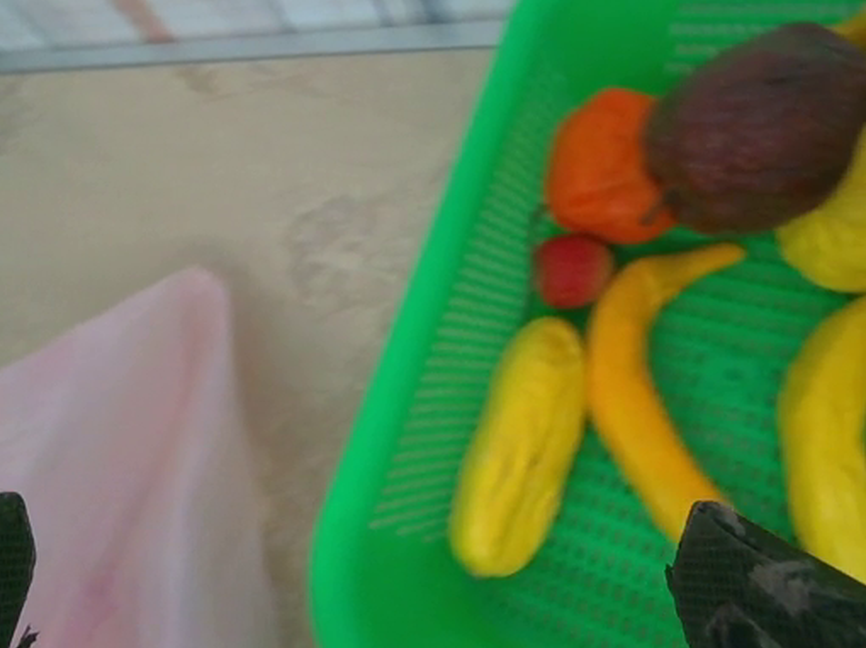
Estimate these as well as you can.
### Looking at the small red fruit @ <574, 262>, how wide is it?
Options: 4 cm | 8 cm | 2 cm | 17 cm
4 cm

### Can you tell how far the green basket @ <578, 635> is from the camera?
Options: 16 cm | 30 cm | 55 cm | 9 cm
30 cm

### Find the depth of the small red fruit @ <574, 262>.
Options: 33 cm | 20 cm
33 cm

